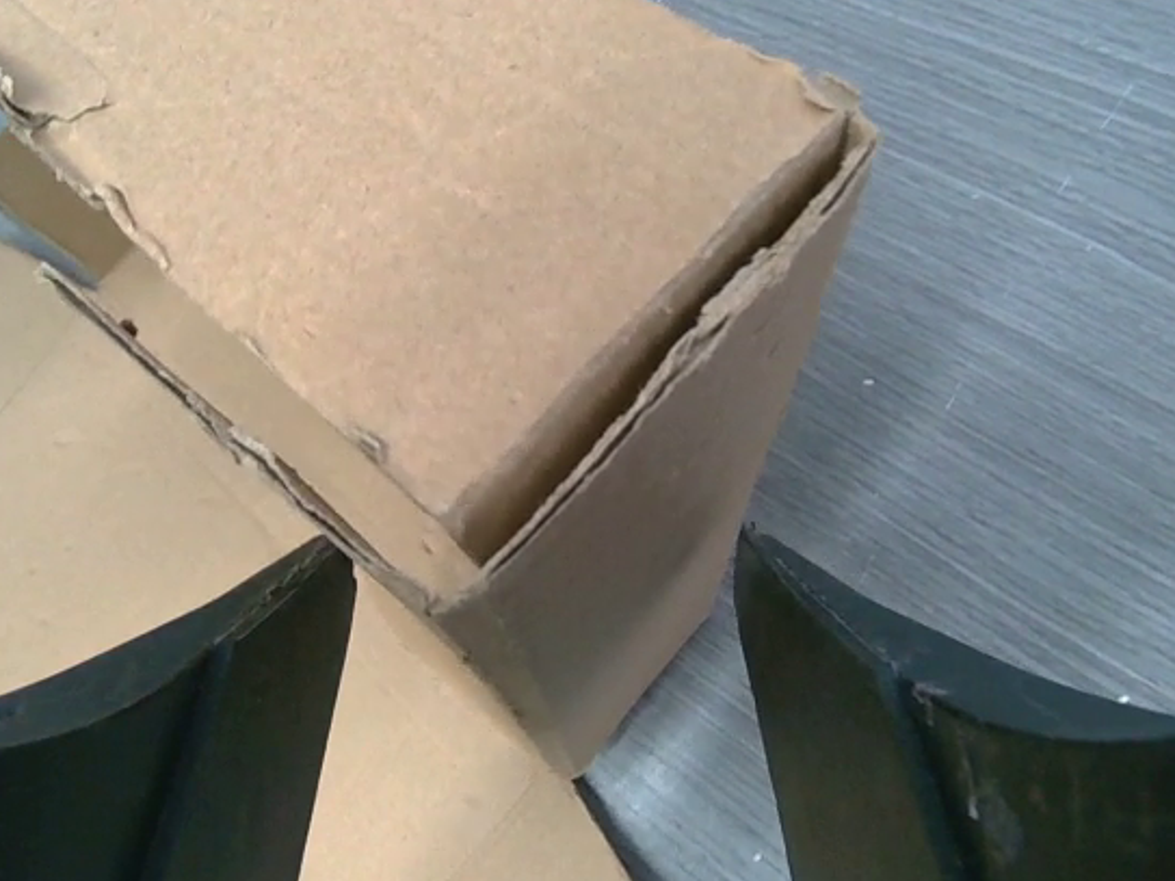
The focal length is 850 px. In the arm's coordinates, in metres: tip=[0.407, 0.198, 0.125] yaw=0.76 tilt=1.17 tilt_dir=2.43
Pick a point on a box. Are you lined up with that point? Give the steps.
Box: at (470, 239)
Where the gripper would land, going straight down: (536, 546)
Gap right in the picture ≈ 0.012 m (measured in the arm's xy plane; from this camera angle, the point appears left of the landing spot)
Gap up in the picture ≈ 0.018 m
Picture right, in the arm's axes = (cos(yaw), sin(yaw)) = (cos(0.76), sin(0.76)) = (0.725, 0.689)
Picture up, in the arm's axes = (-sin(yaw), cos(yaw)) = (-0.689, 0.725)
Move = gap right × picture right + gap up × picture up = 0.012 × (0.725, 0.689) + 0.018 × (-0.689, 0.725) = (-0.004, 0.021) m
Target = tip + move = (0.407, 0.198) + (-0.004, 0.021) = (0.403, 0.219) m
Distance to move = √((-0.004)² + 0.021²) = 0.021 m
Lined up (within 0.02 m)? 0.021 ≥ 0.02, so no
